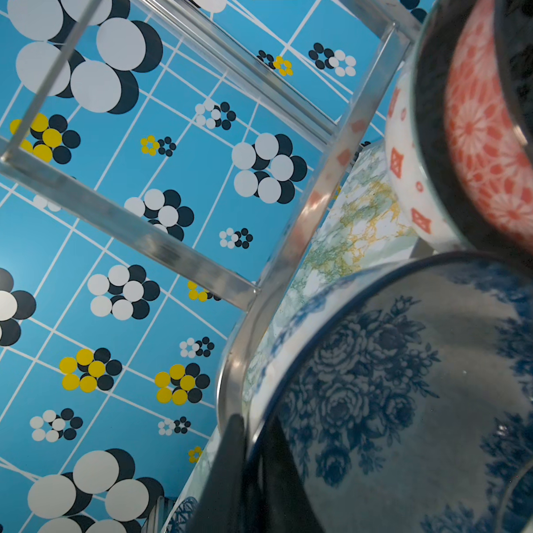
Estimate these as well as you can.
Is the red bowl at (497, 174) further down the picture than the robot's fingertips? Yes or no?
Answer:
no
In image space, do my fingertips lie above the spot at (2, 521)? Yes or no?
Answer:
yes
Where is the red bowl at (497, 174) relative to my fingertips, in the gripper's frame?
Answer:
6.7 centimetres to the right; 7.2 centimetres up; 1.9 centimetres forward
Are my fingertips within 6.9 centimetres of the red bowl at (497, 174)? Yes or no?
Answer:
no
